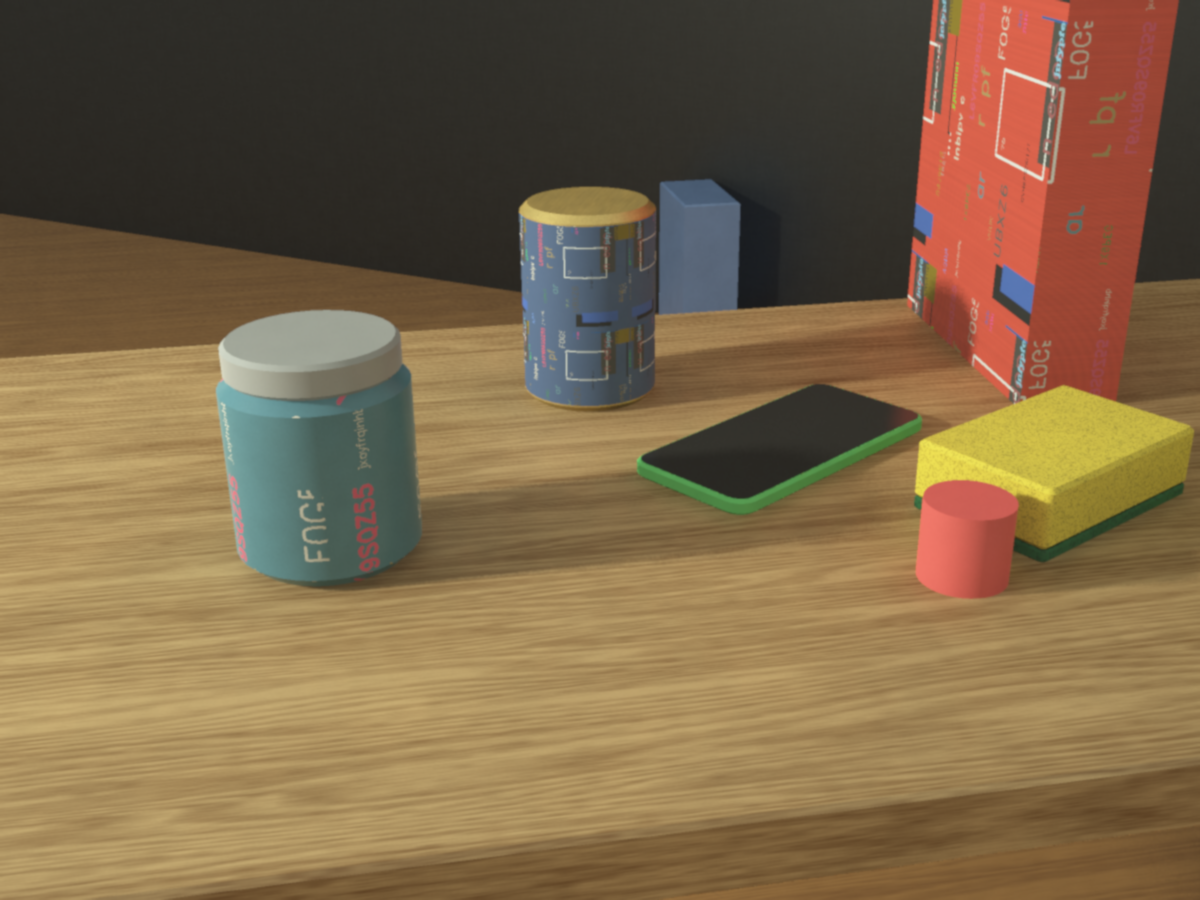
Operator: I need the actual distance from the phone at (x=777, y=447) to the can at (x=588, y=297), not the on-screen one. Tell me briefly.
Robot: Around 12.9cm.
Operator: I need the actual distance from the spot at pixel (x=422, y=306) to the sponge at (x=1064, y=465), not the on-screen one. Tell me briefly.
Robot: Around 295.5cm.
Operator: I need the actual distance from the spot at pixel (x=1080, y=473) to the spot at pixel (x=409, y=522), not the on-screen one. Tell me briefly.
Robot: Around 29.0cm.
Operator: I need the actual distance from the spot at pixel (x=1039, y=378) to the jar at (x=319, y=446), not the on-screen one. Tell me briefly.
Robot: Around 40.4cm.
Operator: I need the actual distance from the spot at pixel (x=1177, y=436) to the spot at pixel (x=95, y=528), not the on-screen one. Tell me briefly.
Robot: Around 50.0cm.
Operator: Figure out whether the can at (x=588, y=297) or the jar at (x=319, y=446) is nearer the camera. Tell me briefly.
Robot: The jar.
